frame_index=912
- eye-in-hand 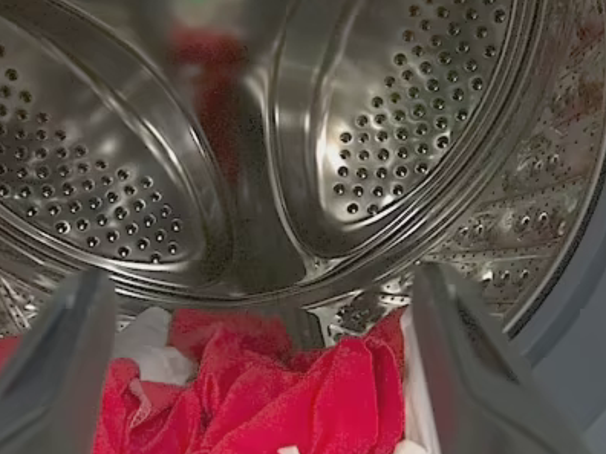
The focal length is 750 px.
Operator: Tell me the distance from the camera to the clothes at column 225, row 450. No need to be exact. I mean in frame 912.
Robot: 30cm
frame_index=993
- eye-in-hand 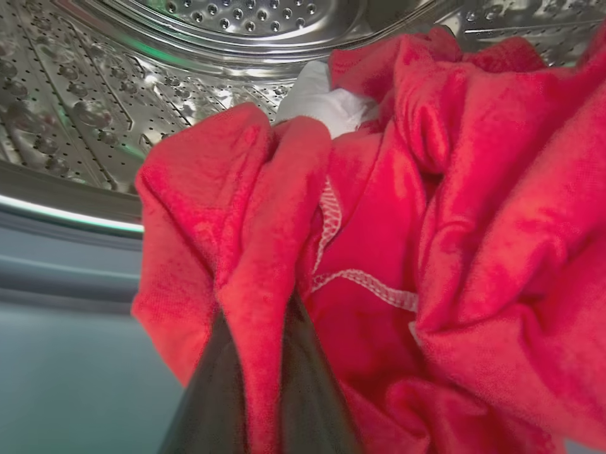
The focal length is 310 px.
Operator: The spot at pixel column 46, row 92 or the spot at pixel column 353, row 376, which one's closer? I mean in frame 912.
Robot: the spot at pixel column 353, row 376
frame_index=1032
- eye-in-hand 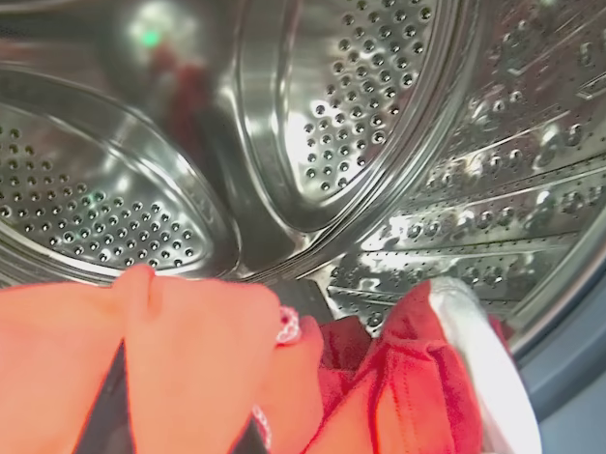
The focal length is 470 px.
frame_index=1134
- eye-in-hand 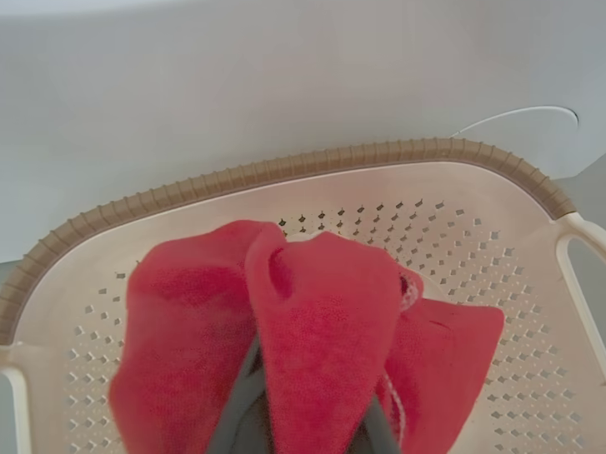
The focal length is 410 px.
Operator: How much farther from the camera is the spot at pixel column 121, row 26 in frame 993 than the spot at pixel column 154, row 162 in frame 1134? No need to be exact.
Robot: 7cm
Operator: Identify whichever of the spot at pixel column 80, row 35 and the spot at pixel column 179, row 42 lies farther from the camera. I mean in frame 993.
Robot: the spot at pixel column 179, row 42
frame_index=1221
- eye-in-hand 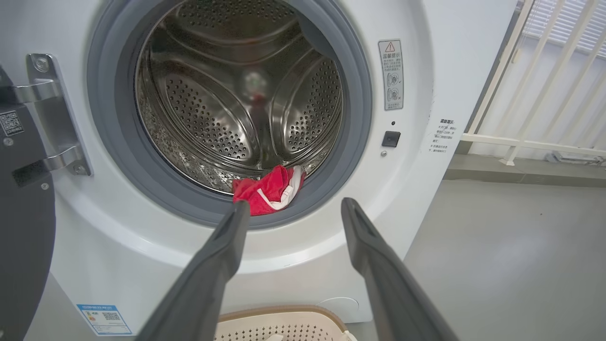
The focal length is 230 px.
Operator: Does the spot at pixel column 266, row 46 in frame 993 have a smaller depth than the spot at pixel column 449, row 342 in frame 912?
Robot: no
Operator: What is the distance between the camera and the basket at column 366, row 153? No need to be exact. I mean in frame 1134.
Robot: 23cm
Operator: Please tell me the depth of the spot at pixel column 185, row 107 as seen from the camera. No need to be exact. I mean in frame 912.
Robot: 56cm
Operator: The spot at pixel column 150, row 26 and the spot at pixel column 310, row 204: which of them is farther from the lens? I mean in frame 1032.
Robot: the spot at pixel column 310, row 204
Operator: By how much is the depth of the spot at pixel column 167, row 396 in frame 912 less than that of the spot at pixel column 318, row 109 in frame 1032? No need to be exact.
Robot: 9cm
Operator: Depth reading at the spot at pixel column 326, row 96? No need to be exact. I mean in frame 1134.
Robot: 21cm
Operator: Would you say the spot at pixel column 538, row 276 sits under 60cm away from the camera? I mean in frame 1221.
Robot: no
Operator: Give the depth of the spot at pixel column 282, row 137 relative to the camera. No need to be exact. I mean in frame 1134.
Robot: 23cm
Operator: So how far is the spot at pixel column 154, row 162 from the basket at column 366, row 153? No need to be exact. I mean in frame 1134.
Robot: 12cm
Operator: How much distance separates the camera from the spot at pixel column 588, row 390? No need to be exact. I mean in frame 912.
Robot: 25cm
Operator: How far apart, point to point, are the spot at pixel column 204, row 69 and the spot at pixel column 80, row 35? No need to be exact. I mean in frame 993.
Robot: 12cm
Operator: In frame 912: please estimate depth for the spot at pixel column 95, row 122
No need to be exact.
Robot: 56cm
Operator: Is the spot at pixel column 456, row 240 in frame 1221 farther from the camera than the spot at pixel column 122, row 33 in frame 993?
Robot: yes
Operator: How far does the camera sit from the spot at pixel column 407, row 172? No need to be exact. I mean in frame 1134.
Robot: 23cm
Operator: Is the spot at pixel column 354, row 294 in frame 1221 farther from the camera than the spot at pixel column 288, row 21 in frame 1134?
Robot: yes
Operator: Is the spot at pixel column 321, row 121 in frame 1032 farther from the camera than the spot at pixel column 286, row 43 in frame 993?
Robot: yes
